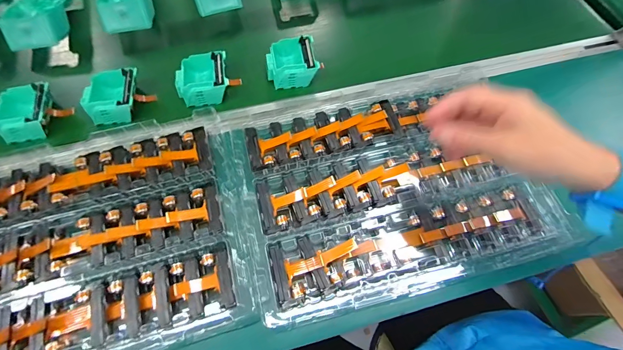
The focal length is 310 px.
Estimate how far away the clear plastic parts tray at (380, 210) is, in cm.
39.9
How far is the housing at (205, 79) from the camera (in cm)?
48.4
